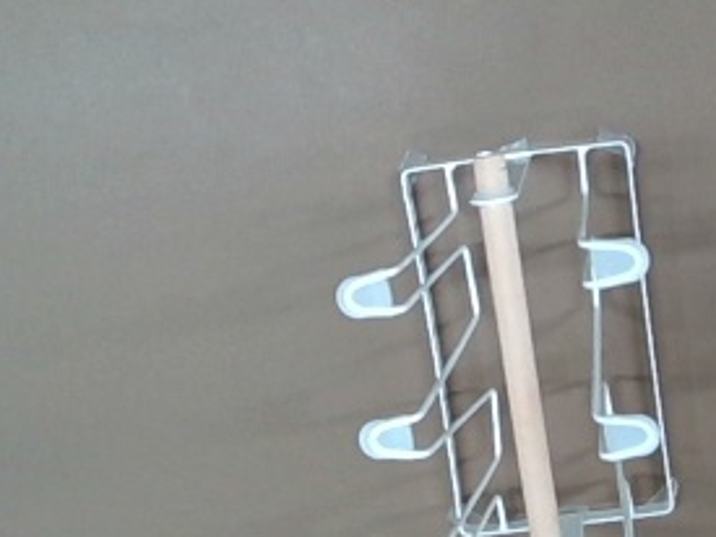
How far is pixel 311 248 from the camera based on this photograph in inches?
24.36

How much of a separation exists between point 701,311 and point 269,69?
0.290 m

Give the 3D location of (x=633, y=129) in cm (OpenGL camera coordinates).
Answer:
(15.8, 8.0, -56.3)

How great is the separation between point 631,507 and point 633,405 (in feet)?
0.206

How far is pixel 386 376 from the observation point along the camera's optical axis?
0.625 meters

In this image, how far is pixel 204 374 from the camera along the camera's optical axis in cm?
64.8

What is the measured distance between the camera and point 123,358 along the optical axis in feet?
2.156

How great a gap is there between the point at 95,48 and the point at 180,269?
0.451ft

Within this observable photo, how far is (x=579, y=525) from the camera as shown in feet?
1.997

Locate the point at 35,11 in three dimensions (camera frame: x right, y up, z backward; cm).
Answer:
(-18.3, 14.9, -62.6)

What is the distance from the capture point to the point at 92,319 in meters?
0.656

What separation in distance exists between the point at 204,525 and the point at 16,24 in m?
0.323

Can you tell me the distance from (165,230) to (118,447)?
143mm

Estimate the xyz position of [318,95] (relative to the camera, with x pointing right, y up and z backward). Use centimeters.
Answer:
(-2.1, 10.1, -60.0)

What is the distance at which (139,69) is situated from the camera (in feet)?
2.031

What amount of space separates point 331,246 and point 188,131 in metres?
0.107

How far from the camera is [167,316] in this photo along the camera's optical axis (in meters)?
0.646

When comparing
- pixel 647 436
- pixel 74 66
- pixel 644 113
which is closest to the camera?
pixel 647 436

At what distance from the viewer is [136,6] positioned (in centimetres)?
61.2

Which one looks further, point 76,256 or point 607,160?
point 76,256

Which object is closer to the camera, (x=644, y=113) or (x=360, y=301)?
(x=360, y=301)

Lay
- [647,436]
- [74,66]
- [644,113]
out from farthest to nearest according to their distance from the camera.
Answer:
[74,66] → [644,113] → [647,436]

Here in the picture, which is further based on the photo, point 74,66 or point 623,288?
point 74,66
